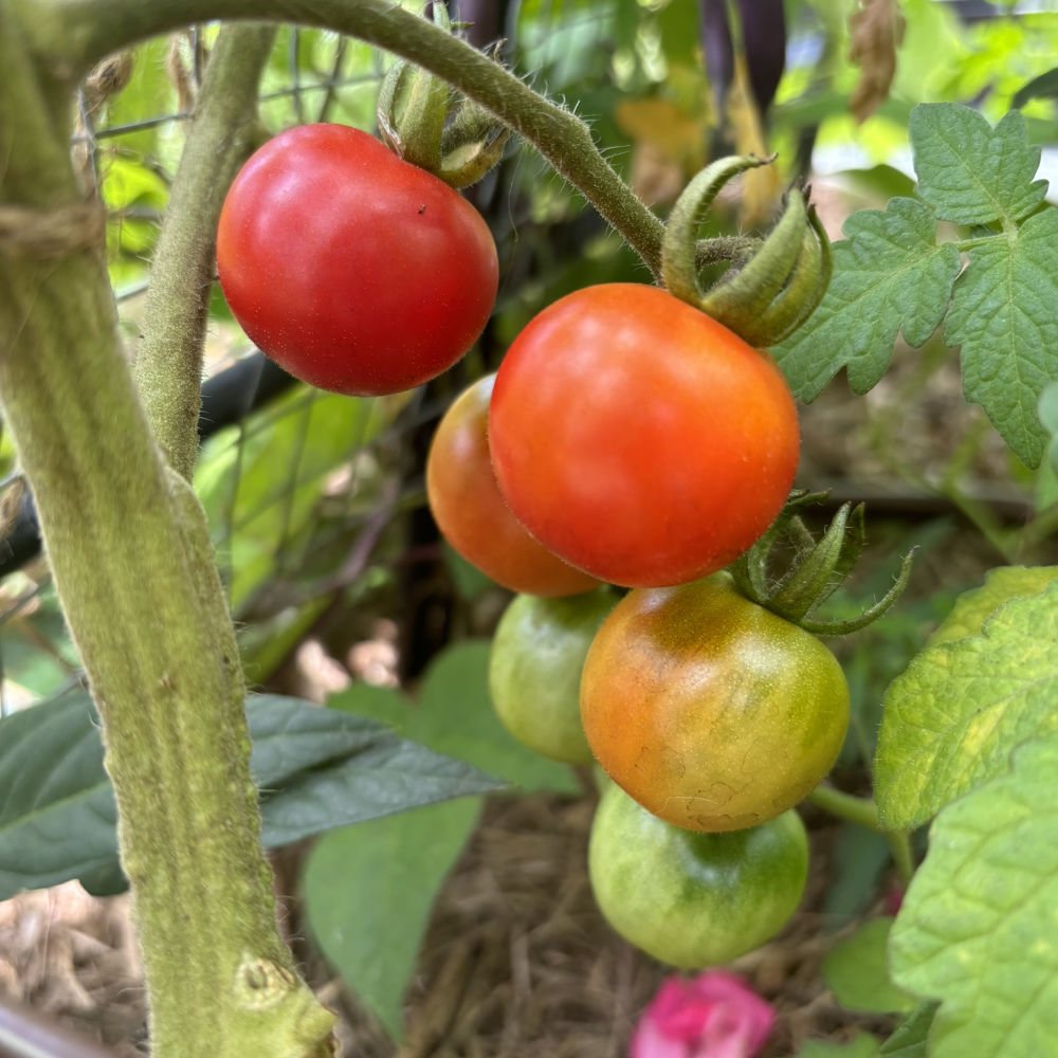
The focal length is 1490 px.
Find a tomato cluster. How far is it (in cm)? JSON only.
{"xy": [680, 643], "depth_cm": 21.0}
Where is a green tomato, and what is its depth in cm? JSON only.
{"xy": [694, 881], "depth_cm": 24.4}
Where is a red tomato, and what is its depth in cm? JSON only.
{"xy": [641, 436], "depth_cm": 18.3}
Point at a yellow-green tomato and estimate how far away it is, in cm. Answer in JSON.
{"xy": [712, 705], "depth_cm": 20.7}
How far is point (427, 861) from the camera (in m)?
0.344
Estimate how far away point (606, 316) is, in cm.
18.7
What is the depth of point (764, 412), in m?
0.187
